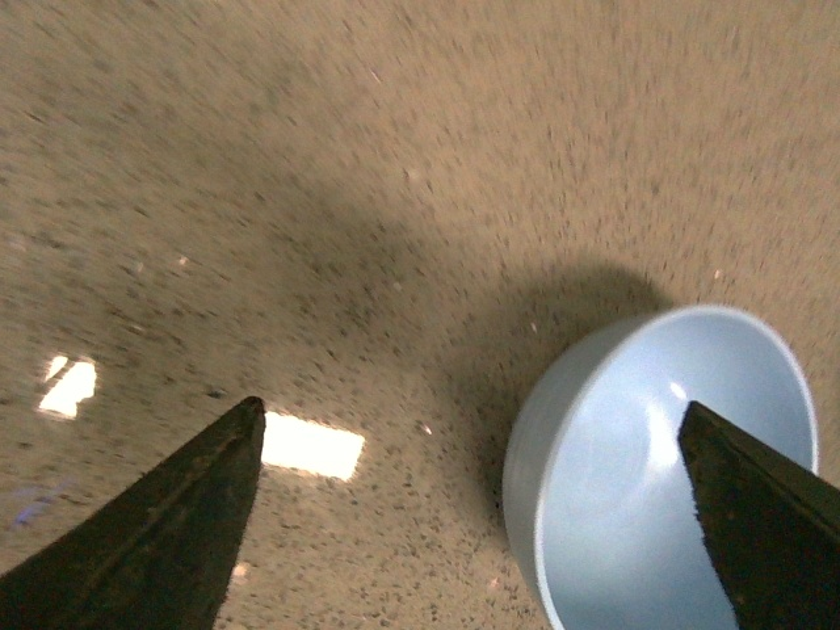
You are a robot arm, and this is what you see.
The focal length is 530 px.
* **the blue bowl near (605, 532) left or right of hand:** Right
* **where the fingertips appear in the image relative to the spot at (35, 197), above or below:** Below
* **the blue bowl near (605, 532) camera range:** 22.2 cm
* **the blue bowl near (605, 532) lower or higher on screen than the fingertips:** Lower
